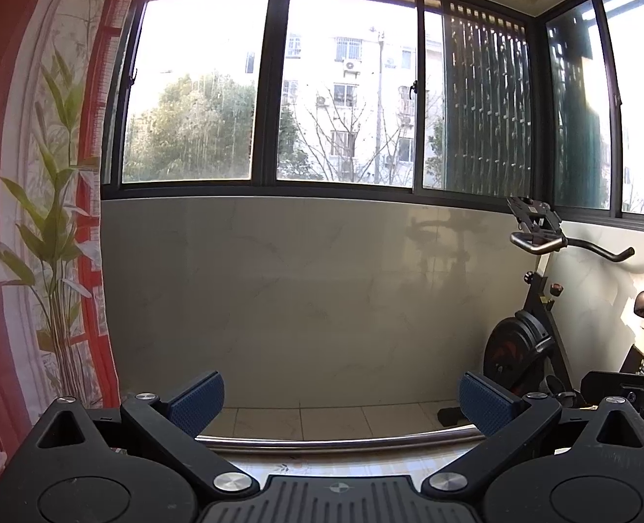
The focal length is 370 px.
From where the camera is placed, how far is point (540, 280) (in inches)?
49.89

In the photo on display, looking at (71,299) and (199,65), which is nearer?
(71,299)

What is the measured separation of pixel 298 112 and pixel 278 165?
278 mm

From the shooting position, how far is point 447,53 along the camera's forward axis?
1.70 meters

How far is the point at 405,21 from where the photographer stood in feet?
5.32

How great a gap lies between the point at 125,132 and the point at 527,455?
1974 millimetres

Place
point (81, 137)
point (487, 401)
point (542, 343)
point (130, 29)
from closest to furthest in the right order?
point (487, 401)
point (81, 137)
point (542, 343)
point (130, 29)

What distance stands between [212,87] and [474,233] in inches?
56.73

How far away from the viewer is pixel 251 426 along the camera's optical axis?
1477 millimetres

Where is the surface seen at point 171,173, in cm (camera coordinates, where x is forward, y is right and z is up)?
(163.0, -72.6, 43.1)

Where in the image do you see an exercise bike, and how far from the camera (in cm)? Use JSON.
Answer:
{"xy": [533, 343], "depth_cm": 124.0}

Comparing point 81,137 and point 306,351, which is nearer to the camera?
point 81,137

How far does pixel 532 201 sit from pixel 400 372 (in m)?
1.00

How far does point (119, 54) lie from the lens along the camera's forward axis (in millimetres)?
1536

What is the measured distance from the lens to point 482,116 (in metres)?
1.76

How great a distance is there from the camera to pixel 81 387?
81.5 centimetres

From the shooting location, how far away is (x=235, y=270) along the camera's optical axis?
61.15 inches

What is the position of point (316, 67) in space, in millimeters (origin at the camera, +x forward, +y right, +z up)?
(1625, -38, 954)
